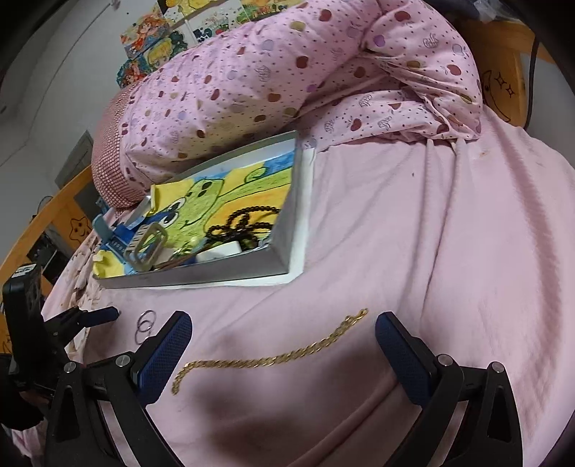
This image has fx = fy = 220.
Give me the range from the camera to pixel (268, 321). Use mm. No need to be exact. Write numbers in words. one hundred forty-six millimetres
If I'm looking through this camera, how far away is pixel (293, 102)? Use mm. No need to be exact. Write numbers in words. two hundred seventy-nine millimetres
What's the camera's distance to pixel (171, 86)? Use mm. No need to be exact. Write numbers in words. three hundred fourteen millimetres
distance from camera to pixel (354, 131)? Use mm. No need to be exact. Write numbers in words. two hundred seventy-seven millimetres
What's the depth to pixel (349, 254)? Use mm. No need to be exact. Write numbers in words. one hundred fifty-five millimetres
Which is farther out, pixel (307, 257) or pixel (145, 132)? pixel (145, 132)
